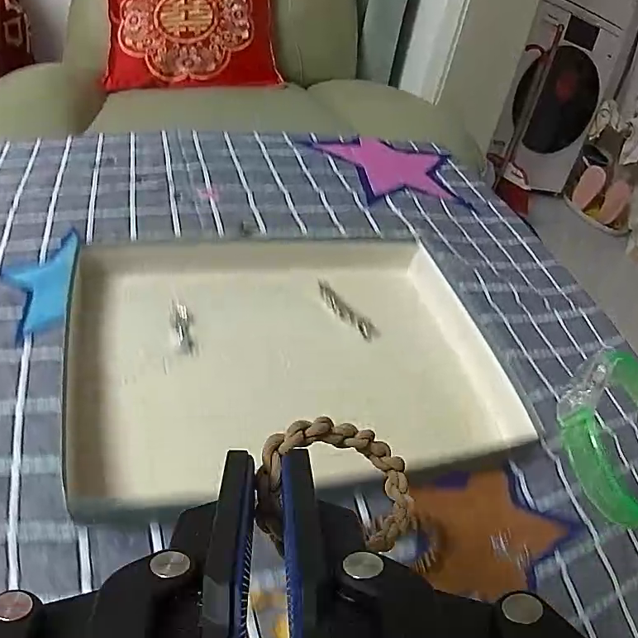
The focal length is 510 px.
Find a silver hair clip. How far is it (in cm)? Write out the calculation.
Pixel: (330, 296)
Endpoints: (319, 288), (374, 336)
Span in the image = sqrt((374 - 319)^2 + (336 - 288)^2) = 73 px
Actual span ≈ 5.9 cm
Depth = focal length * actual span / span in the image = 510 * 5.9 / 73 = 41.2 cm
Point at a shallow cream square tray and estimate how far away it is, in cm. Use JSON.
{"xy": [155, 416], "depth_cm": 30.0}
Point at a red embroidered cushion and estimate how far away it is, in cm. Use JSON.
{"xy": [188, 20], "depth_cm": 97.5}
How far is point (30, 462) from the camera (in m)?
0.27
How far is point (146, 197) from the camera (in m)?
0.47
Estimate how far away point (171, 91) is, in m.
0.99
